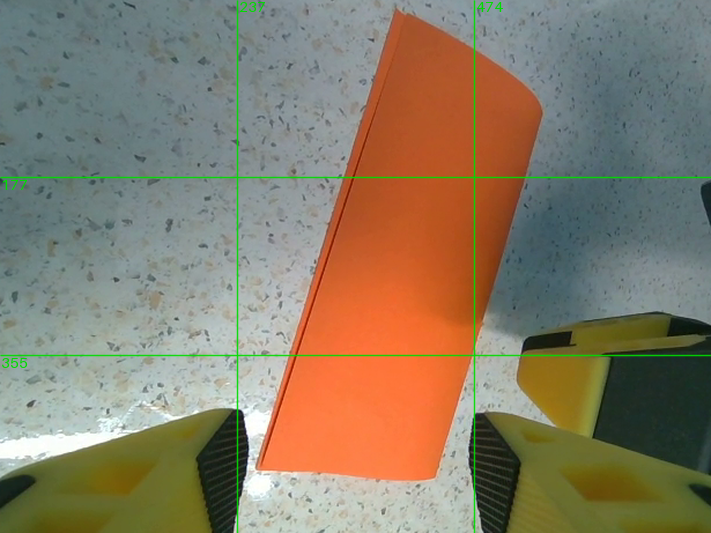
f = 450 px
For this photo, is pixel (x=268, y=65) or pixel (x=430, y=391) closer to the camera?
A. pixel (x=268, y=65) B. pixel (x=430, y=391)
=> A.
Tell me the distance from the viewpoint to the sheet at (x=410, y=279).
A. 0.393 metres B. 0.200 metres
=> B.
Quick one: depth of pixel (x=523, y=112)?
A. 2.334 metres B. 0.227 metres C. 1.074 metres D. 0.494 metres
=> B.
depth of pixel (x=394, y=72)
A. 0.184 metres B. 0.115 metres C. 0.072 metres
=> A.
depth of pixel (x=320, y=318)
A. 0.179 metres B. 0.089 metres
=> A.
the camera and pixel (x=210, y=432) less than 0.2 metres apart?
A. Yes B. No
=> A.
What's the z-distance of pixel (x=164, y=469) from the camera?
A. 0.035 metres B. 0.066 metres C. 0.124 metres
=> B.
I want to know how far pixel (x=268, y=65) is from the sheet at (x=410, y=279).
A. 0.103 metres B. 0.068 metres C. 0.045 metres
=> A.
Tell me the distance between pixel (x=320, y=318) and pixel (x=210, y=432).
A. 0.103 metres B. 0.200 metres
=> A.
